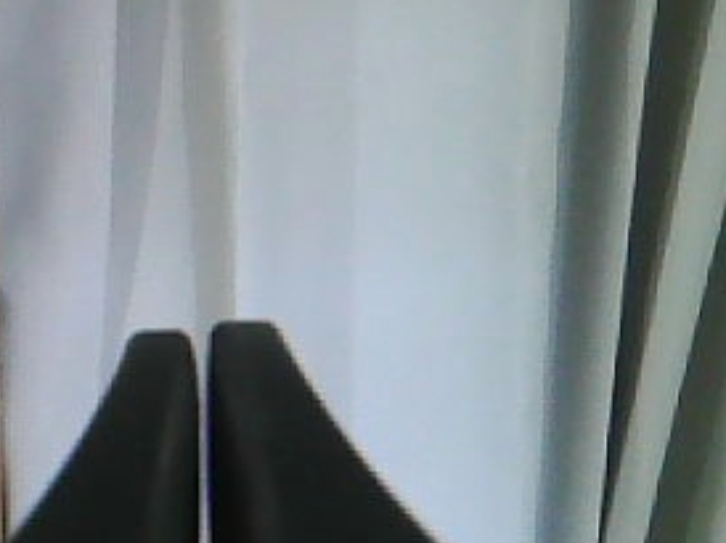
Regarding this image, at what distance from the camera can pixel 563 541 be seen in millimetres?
1226

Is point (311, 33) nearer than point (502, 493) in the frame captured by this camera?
Yes

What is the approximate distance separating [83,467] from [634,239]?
1.05m

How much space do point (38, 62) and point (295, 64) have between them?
0.611 ft

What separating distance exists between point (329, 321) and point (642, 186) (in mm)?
291

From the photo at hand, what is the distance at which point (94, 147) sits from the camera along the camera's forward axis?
936mm

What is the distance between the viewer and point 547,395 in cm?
102.6

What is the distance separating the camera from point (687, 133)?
1.05 meters

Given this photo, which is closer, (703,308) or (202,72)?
(202,72)

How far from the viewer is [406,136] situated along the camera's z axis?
932 millimetres

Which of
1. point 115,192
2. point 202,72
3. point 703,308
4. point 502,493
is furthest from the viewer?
point 703,308

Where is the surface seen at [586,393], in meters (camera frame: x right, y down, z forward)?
(0.182, 0.098, 1.150)

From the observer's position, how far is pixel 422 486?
1.03 meters

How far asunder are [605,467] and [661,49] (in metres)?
0.38

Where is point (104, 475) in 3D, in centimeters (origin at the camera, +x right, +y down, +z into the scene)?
(-1.8, 1.4, 9.2)

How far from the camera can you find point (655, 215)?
1.10 meters

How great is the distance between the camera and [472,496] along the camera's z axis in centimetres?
103.9

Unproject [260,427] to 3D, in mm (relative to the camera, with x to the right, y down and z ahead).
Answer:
(-8, 11, 98)

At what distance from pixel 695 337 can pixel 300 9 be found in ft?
1.69

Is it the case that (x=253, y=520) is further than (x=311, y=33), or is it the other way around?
(x=311, y=33)

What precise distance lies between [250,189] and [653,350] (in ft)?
1.37

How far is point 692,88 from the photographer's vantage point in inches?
40.64

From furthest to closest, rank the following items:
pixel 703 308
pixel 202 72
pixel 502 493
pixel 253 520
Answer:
pixel 703 308 > pixel 502 493 > pixel 202 72 > pixel 253 520
